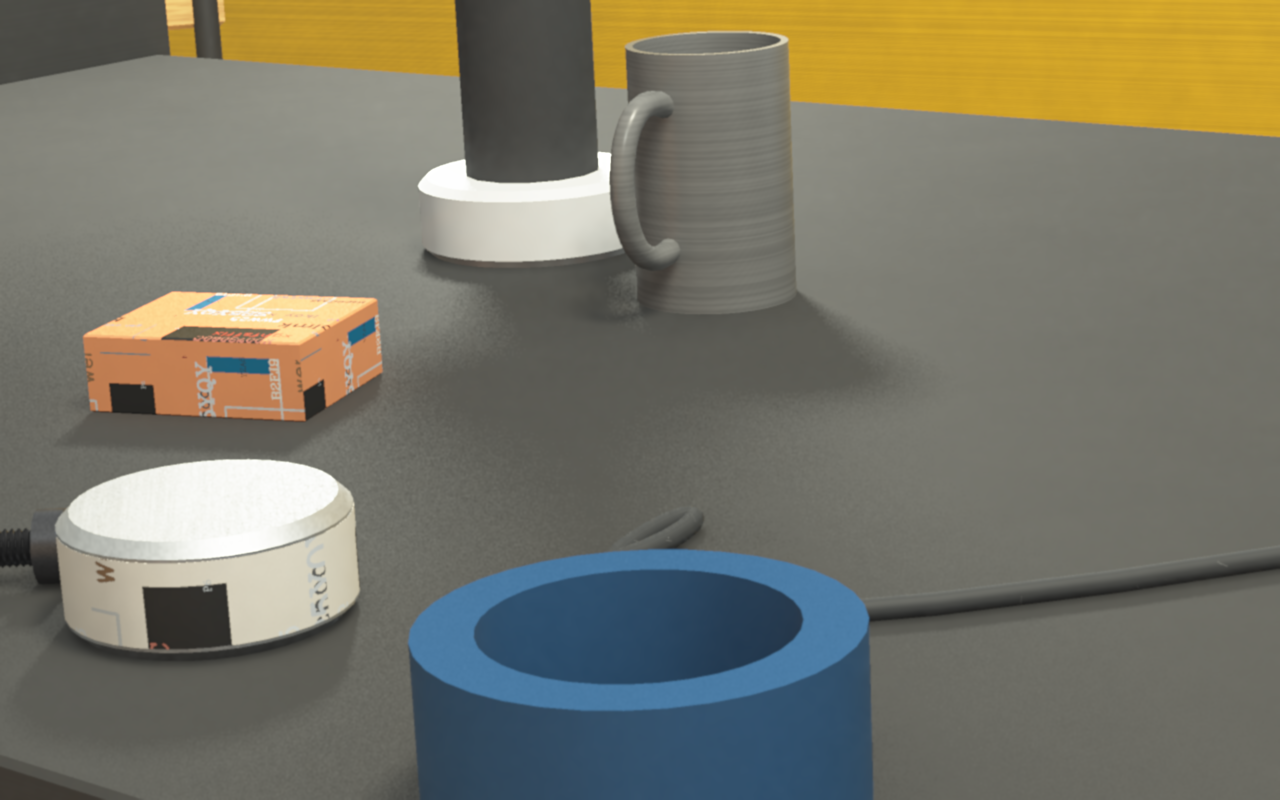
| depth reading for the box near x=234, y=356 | 98.3cm. |
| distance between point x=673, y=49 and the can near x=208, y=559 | 46.8cm. |
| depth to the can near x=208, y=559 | 73.8cm. |
